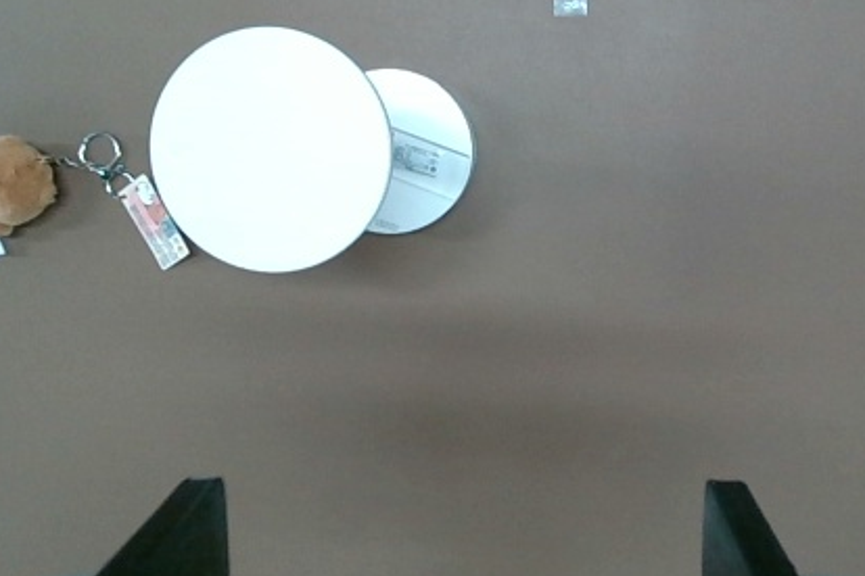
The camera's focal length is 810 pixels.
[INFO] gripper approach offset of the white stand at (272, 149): 22.5 cm
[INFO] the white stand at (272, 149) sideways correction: left 10.6 cm
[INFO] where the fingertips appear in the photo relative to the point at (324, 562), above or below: above
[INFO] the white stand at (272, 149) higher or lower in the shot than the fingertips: higher
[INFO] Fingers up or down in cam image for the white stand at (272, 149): up
